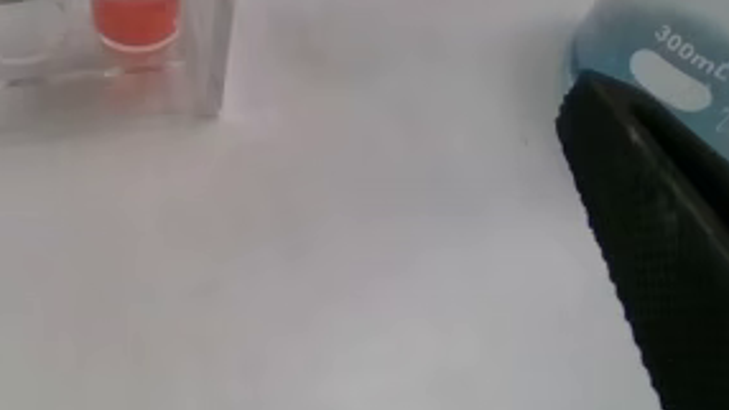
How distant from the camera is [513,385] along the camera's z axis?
25.7cm

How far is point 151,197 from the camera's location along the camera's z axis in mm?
257

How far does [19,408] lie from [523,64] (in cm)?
21.1

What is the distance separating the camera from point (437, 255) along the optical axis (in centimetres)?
27.2

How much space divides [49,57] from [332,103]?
99 mm

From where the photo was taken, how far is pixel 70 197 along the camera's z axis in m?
0.250

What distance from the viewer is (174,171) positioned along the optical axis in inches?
10.36

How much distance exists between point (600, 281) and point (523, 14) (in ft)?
0.356

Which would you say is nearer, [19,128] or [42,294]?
[42,294]

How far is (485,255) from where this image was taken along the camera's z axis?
0.276 meters

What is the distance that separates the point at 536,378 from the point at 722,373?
0.164 metres

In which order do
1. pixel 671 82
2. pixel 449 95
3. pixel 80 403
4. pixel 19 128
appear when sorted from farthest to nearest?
pixel 449 95
pixel 671 82
pixel 19 128
pixel 80 403

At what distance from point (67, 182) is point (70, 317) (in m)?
0.046

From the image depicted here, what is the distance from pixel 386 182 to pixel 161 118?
7.7 centimetres

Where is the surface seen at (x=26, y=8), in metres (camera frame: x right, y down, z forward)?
(-0.099, -0.058, 0.227)

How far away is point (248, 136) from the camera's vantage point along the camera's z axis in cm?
27.6

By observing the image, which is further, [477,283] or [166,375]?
[477,283]

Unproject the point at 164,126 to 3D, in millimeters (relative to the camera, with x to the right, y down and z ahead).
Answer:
(-67, -26, 270)

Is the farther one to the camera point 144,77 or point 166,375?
point 144,77

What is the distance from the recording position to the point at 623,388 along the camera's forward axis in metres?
0.265

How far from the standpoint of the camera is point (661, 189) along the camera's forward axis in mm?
109

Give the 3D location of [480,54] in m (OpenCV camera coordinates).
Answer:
(0.041, -0.056, 0.315)

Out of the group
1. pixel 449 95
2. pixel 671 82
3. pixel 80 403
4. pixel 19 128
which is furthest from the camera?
pixel 449 95
